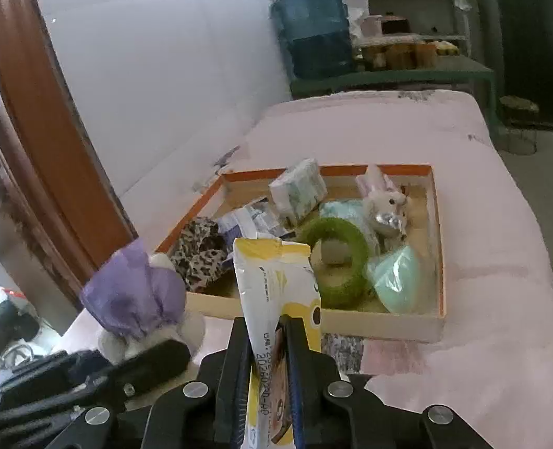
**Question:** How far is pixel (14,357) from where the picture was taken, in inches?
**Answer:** Approximately 40.0 inches.

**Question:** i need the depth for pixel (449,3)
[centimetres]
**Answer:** Approximately 164.8 centimetres.

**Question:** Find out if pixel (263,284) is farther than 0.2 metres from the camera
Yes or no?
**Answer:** No.

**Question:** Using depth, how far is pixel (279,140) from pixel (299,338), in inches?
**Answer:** Approximately 22.6 inches.

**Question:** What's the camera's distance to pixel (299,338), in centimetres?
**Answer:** Approximately 10.0 centimetres.

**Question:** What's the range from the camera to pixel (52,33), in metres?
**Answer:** Approximately 0.291 metres.

